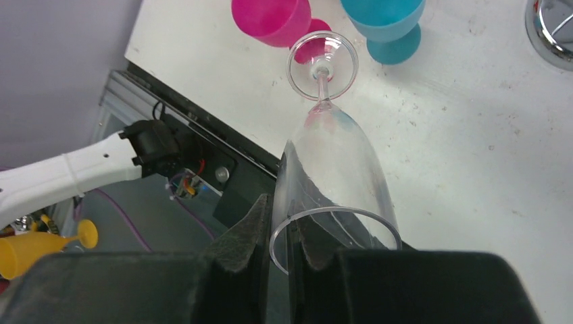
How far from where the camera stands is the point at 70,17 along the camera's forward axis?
537 mm

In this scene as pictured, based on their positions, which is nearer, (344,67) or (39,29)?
(344,67)

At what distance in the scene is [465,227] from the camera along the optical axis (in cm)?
40.5

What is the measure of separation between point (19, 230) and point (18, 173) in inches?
24.26

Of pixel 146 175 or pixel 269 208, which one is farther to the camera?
pixel 146 175

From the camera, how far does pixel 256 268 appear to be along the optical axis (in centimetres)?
7.2

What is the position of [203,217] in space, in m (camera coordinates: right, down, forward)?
(-0.162, 0.113, 0.589)

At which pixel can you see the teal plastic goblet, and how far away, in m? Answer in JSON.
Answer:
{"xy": [382, 20], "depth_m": 0.279}

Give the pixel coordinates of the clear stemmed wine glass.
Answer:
(334, 169)

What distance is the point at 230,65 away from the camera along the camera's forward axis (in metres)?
0.540

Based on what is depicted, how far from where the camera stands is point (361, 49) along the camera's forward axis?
1.459 ft

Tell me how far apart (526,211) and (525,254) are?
5.6cm

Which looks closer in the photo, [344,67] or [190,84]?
[344,67]

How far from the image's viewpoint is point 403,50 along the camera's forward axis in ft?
1.371

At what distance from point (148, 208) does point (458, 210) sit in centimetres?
59.9

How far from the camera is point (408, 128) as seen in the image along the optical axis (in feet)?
1.398

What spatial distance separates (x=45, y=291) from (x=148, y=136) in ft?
1.534

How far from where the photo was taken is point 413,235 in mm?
433

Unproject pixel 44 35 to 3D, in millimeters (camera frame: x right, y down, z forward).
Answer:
(-430, -226, 519)
